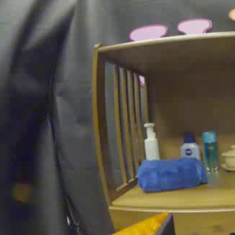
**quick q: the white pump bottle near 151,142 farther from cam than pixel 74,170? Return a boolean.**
false

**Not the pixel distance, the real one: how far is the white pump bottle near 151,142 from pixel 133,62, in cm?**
approx. 27.5 centimeters

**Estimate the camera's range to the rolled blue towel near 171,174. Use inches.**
approx. 21.1 inches

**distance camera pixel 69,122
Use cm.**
approx. 89.2 centimeters

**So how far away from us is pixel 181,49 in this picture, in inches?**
approx. 19.8 inches

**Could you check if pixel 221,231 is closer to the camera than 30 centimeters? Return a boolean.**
false

